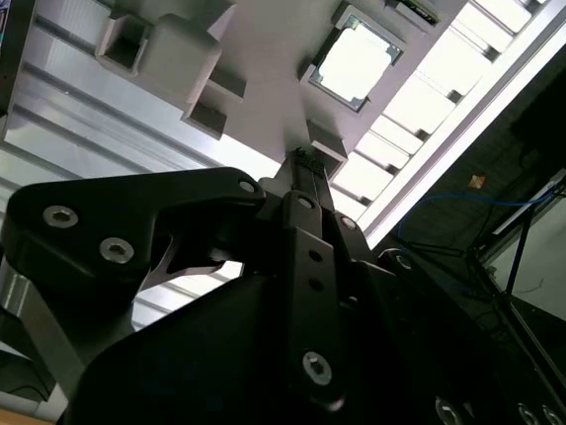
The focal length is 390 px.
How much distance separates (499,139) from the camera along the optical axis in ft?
3.948

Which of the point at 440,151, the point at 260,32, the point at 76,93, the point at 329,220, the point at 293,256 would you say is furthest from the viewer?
the point at 440,151

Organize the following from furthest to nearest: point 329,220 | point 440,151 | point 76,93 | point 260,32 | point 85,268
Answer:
point 440,151 > point 76,93 > point 260,32 > point 329,220 > point 85,268

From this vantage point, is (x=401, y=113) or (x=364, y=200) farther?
(x=364, y=200)

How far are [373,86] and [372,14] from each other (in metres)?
0.053

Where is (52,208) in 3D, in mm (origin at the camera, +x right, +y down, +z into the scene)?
(-46, -1, 77)

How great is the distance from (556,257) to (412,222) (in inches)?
18.30

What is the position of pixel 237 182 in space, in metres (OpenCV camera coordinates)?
(-0.014, -0.009, 0.117)

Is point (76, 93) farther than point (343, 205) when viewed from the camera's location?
No

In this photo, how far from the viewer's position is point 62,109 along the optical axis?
31.8 cm

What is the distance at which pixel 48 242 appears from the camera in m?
0.070

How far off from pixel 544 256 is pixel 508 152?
0.370 meters

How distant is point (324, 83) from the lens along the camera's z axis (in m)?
0.294

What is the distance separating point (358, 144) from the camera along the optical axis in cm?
34.5

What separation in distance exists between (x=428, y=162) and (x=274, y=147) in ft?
0.460

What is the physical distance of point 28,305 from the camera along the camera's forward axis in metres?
0.075

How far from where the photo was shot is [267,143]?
13.20 inches

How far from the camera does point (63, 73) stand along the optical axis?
30.3cm

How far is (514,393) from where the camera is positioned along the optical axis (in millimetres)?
80

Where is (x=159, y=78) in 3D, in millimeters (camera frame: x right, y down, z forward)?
(-54, -59, 167)

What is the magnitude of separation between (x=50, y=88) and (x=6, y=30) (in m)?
0.051

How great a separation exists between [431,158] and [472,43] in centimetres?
9.8

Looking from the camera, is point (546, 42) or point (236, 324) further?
point (546, 42)
